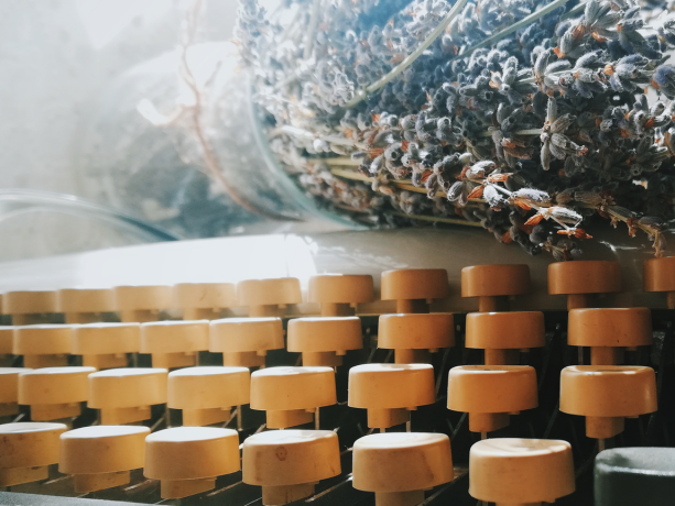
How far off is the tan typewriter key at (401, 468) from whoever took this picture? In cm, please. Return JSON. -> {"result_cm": 13.0}
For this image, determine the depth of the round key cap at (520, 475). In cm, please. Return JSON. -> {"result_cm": 12.3}
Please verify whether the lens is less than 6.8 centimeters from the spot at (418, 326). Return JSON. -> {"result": false}
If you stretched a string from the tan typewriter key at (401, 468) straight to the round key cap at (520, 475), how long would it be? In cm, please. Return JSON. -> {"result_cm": 1.9}
